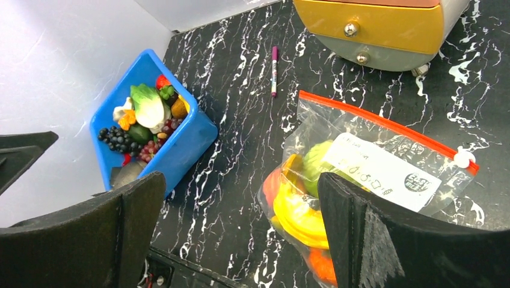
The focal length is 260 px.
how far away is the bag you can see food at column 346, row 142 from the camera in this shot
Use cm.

I'd say 35.5 centimetres.

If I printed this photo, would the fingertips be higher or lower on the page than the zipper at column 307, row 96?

The fingertips are lower in the photo.

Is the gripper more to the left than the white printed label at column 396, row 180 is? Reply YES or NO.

YES

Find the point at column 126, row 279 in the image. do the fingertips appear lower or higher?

In the image, the fingertips appear higher than the point at column 126, row 279.

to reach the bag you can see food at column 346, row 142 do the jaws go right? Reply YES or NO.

YES

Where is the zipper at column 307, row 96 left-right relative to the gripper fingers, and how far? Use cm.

I'd say 9.7 centimetres right.

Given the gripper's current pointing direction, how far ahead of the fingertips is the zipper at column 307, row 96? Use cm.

About 25.1 centimetres, forward only.

